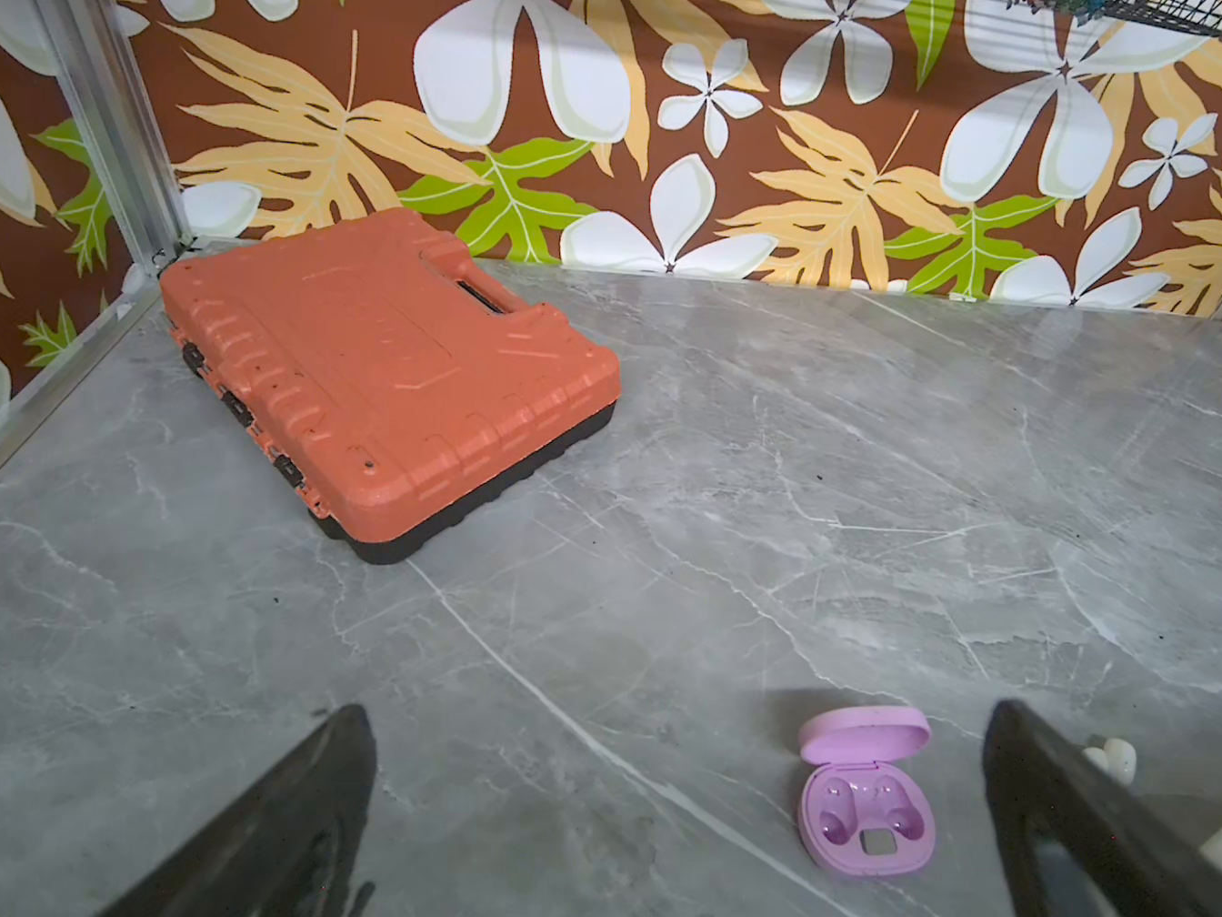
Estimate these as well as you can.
If you wanted to hide one of these under the other, which would go on top, the orange tool case at pixel (404, 387) or the pink case at pixel (858, 792)?
the orange tool case

To look directly at the pink case at pixel (858, 792), should a person facing the camera head-on turn left or right?
left

A case fits the pink case at pixel (858, 792) snugly. Would there be room to spare if the orange tool case at pixel (404, 387) were put in it instead?
no

